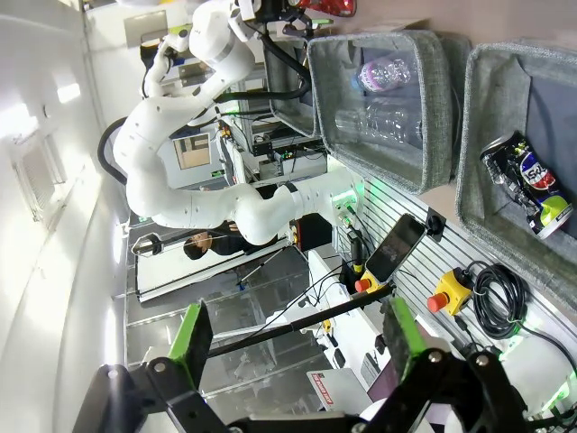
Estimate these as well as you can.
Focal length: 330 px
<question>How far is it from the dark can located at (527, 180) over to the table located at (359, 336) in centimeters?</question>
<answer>86.8</answer>
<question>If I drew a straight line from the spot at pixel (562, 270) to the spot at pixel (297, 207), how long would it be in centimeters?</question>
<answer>81.4</answer>
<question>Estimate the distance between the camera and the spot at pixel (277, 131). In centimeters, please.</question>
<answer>239.6</answer>
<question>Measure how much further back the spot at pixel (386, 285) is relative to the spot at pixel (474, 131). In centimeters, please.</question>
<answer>48.0</answer>
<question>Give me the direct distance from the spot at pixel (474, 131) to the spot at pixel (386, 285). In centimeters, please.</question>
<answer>54.8</answer>
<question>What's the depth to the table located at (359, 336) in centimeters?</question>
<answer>103.8</answer>
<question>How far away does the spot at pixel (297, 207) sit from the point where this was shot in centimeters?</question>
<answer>102.3</answer>
